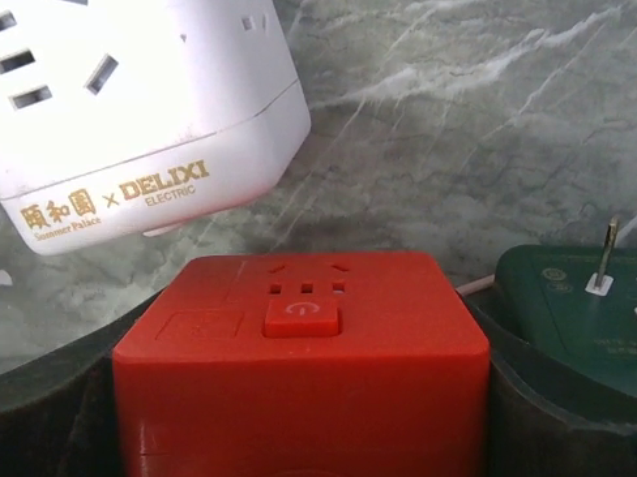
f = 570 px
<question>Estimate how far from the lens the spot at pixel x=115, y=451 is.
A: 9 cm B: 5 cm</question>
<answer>A</answer>
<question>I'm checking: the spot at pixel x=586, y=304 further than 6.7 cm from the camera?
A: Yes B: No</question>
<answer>A</answer>
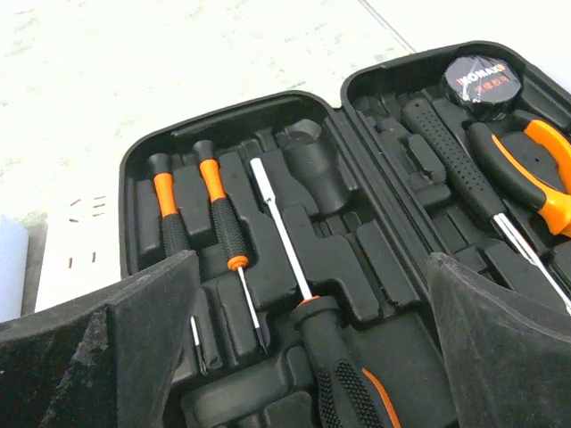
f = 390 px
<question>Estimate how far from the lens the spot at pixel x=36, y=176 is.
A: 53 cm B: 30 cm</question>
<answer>B</answer>
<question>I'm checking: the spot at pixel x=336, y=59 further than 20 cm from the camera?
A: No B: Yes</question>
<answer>B</answer>
